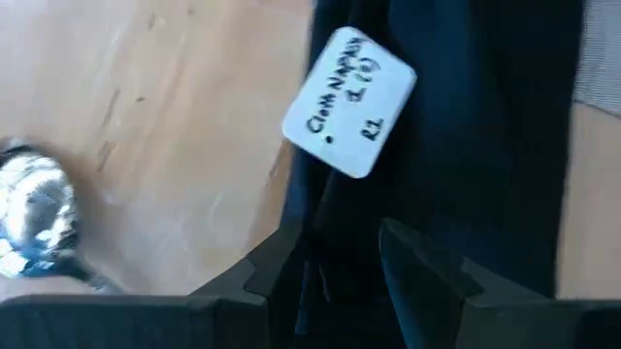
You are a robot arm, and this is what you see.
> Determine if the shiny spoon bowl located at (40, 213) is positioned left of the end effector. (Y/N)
Y
